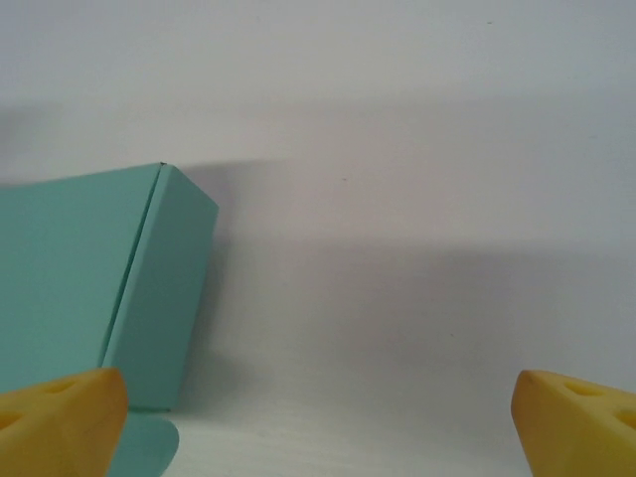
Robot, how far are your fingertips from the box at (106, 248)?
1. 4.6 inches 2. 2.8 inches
1.

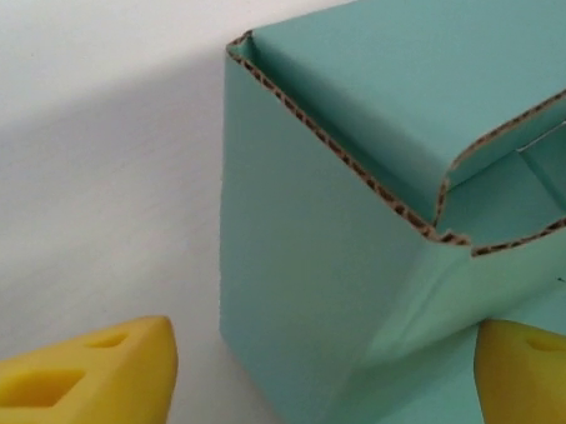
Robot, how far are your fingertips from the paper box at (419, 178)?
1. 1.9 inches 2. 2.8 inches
1.

